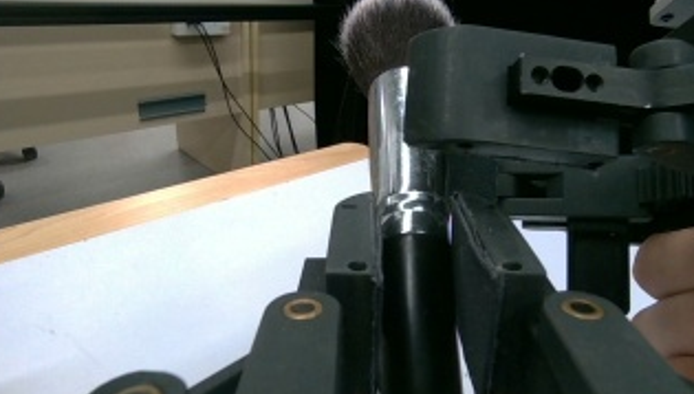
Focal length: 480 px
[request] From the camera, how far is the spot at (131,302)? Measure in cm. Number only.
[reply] 33.3
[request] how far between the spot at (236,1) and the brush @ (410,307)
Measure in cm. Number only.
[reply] 127.3
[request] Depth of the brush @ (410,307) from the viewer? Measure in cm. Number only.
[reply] 8.8
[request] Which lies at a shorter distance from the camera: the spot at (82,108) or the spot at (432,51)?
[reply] spot at (432,51)
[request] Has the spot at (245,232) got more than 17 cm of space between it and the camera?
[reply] Yes.
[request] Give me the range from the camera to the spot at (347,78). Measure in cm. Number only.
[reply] 151.6
